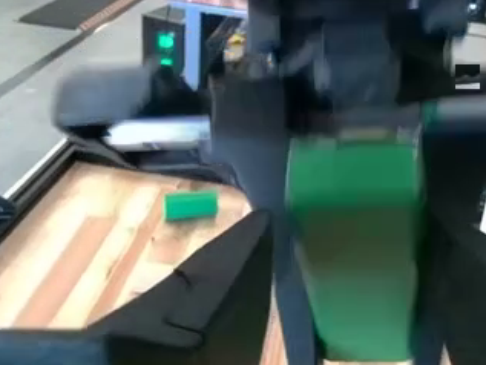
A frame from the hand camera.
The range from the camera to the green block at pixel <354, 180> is 3.8 inches.
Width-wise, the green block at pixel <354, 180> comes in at 1.0 inches.
